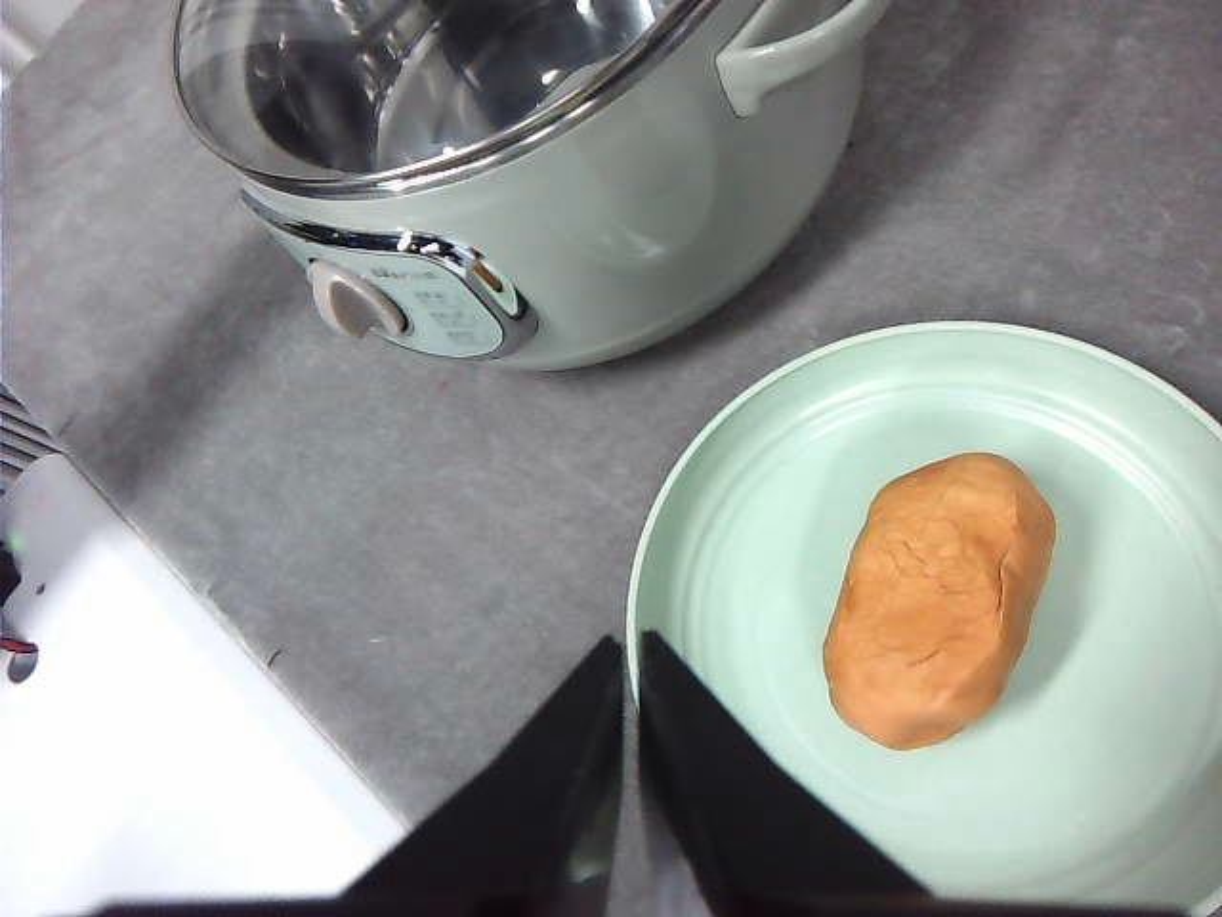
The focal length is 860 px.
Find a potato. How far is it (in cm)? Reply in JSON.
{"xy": [951, 553], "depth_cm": 23.8}
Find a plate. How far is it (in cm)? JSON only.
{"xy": [1079, 793], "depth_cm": 25.2}
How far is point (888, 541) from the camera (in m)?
0.246
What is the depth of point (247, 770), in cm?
35.8
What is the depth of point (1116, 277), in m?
0.312
